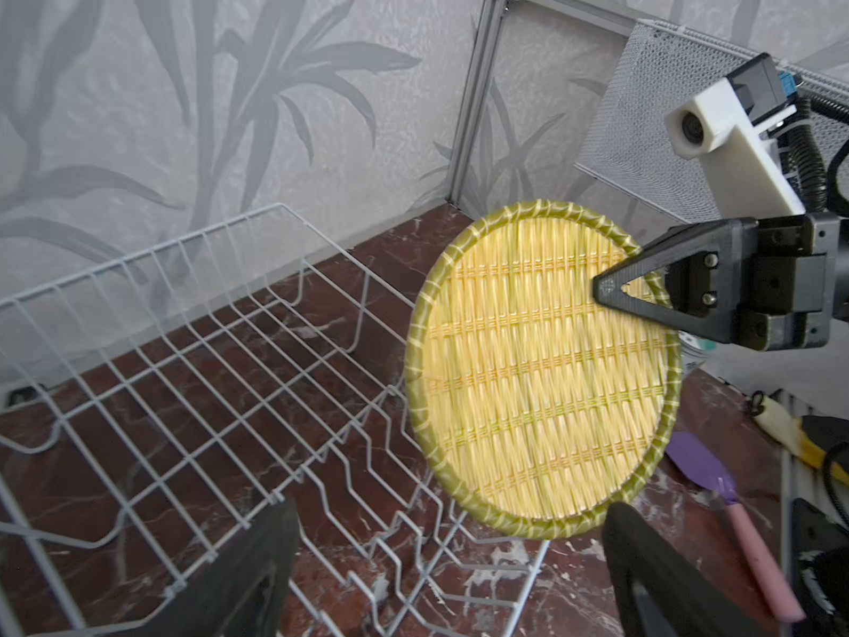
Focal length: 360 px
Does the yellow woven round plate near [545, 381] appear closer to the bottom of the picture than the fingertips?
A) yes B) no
B
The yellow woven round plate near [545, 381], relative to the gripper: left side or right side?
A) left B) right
B
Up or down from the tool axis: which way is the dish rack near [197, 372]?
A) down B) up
A
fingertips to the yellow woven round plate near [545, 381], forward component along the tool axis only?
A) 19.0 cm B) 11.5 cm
B
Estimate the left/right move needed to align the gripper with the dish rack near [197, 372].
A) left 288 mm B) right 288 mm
A
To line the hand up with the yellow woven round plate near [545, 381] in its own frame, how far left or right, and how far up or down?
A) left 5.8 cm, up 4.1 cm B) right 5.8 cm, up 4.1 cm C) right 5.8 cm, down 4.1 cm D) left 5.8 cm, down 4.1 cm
C
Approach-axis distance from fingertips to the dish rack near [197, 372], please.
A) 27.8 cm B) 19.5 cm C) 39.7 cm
A
